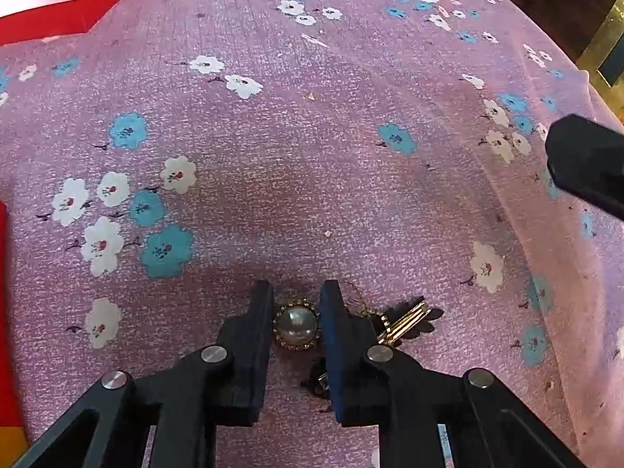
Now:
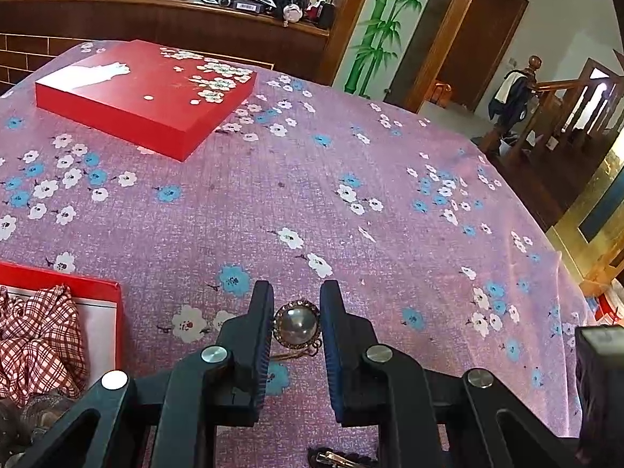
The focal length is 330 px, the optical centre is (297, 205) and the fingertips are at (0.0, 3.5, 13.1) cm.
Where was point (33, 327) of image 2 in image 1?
out of view
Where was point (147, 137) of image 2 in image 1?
[47, 25]
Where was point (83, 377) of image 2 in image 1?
out of view
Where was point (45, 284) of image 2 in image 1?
out of view
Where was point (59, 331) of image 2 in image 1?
out of view
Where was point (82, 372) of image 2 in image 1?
out of view
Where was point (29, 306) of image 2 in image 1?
out of view
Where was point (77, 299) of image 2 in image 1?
out of view
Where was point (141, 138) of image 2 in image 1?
[42, 29]
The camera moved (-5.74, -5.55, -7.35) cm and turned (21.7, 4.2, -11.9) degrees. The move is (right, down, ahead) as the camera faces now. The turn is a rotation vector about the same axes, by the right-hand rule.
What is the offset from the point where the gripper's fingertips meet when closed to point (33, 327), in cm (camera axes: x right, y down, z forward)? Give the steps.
Match in image 1: out of view, so can't triangulate
Depth by eye ~ 12.2 cm
Right of the camera ~ -13.8 cm
Down from the camera ~ 6.4 cm
From the fingertips = (right, down, depth) - fingertips = (-13.8, 6.4, 12.2) - (0.0, 3.5, 13.1) = (-13.8, 2.9, -0.9) cm
If I closed now, would that point be between the fingertips? no
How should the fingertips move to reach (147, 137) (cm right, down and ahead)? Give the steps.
Match in image 1: (47, 25)
Lens distortion: too large to triangulate
Depth by eye ~ 31.4 cm
Right of the camera ~ -15.7 cm
Down from the camera ~ -7.1 cm
From the fingertips = (right, down, depth) - fingertips = (-15.7, -7.1, 31.4) - (0.0, 3.5, 13.1) = (-15.7, -10.6, 18.3) cm
If I closed now, would that point be between the fingertips? no
